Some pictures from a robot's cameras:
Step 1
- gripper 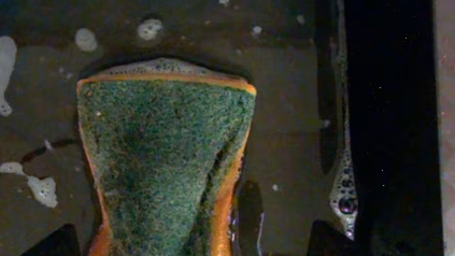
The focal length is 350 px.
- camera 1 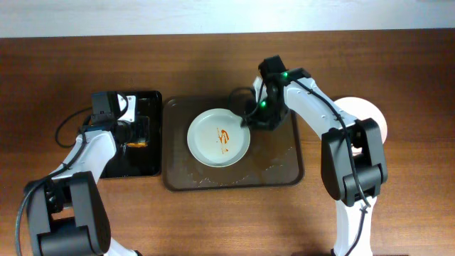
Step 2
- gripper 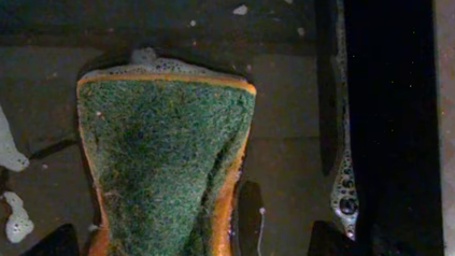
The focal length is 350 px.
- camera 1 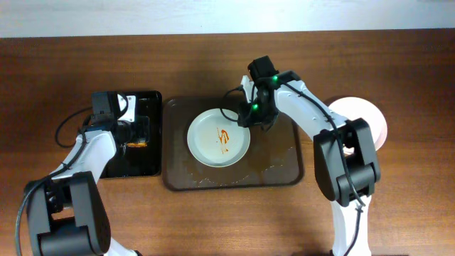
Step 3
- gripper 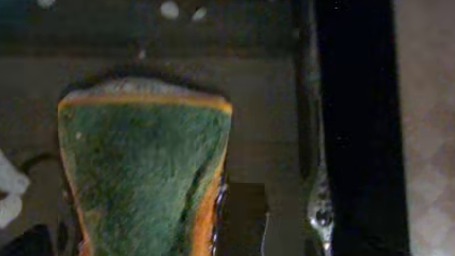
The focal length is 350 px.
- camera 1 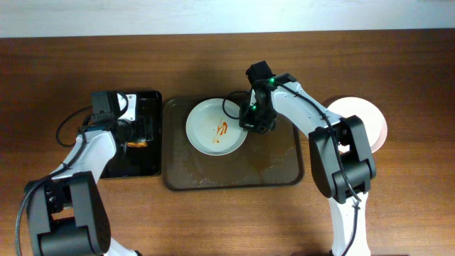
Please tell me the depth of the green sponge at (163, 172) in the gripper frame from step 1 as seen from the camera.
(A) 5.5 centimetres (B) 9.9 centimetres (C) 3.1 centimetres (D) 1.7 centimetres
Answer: (B)
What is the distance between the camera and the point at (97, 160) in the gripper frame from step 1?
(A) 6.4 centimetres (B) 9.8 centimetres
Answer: (B)
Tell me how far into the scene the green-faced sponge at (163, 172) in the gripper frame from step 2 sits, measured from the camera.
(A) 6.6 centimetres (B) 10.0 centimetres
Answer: (B)
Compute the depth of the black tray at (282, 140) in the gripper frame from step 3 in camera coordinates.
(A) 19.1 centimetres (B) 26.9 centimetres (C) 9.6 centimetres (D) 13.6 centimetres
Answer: (D)
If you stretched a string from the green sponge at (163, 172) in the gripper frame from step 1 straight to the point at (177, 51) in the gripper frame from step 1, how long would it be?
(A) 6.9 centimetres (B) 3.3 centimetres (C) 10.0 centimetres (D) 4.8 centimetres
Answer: (D)
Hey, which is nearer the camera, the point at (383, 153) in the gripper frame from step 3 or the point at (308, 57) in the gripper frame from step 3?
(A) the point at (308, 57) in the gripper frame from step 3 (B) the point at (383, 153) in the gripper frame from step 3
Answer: (B)
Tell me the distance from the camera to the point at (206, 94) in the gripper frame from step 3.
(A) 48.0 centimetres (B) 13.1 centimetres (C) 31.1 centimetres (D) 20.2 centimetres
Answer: (B)
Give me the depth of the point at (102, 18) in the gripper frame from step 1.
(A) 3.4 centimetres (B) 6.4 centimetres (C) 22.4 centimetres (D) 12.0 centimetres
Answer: (D)
